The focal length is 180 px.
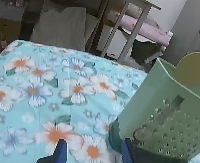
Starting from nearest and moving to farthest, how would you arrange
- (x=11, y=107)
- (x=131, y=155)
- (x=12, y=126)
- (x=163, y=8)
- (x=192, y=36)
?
(x=131, y=155) < (x=12, y=126) < (x=11, y=107) < (x=192, y=36) < (x=163, y=8)

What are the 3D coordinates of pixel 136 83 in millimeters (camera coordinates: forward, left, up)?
(441, -93, -3)

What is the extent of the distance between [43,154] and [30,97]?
0.363ft

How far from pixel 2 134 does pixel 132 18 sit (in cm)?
194.4

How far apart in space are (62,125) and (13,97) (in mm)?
95

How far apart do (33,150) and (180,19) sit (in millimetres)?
2447

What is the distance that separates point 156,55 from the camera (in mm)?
2260

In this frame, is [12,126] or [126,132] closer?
[12,126]

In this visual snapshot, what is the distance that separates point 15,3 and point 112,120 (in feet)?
3.95

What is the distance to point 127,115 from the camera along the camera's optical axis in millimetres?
255

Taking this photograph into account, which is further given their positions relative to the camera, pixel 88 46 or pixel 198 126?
pixel 88 46

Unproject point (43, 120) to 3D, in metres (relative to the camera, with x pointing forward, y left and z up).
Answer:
(0.245, 0.083, -0.057)

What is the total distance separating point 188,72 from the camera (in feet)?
0.69

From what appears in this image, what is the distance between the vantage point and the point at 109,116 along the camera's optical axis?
0.31m

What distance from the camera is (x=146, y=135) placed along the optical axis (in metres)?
0.24

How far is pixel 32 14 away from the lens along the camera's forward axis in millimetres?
1240

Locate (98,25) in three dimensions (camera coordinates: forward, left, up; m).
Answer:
(1.649, 0.016, 0.542)

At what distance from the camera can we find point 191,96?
0.627 feet

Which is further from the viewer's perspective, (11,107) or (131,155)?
(11,107)

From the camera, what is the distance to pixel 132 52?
2098 millimetres

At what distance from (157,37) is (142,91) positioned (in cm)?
193.6

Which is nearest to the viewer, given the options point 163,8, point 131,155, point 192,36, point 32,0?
point 131,155

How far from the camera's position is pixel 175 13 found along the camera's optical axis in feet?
7.11
